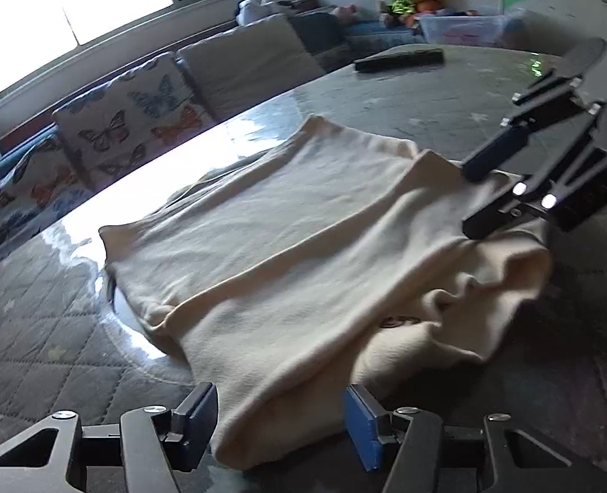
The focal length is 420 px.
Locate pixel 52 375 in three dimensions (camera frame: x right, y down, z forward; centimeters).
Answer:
(-18.8, 9.3, 26.0)

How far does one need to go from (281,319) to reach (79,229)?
0.384 metres

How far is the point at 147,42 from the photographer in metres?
2.312

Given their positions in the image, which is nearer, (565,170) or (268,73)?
(565,170)

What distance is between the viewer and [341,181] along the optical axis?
0.369 m

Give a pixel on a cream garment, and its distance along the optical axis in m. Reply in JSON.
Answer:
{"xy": [306, 256], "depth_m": 0.269}

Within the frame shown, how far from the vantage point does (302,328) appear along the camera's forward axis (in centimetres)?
20.8

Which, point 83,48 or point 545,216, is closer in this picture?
point 545,216

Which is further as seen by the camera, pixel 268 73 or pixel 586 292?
pixel 268 73

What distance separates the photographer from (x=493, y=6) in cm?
152.3

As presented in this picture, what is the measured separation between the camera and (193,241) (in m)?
0.356

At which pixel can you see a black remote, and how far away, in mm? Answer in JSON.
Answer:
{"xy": [396, 60], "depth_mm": 676}

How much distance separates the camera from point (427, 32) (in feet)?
5.350

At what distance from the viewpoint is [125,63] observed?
89.21 inches

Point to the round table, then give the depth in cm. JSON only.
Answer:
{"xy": [54, 324], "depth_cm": 31.6}

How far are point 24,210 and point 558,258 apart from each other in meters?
1.758

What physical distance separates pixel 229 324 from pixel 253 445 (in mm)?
75

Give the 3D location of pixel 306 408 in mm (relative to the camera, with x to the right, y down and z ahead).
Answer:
(2, 71, 173)

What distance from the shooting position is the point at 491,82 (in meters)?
0.509

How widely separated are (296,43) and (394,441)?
7.110ft
